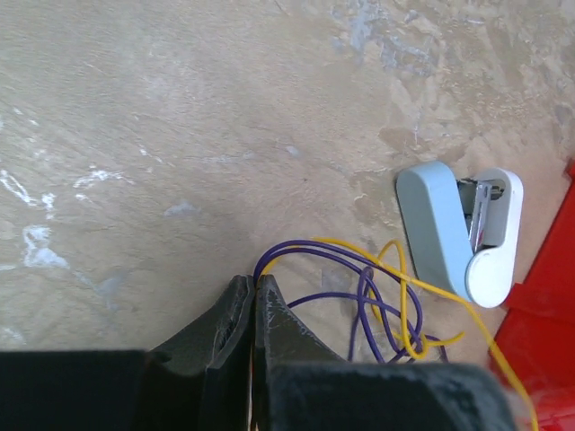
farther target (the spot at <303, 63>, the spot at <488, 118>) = spot at <488, 118>
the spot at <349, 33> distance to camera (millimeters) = 174
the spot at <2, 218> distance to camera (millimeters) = 122
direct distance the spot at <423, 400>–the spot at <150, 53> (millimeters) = 146
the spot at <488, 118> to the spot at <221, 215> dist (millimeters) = 153
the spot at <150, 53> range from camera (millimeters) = 140
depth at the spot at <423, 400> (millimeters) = 31
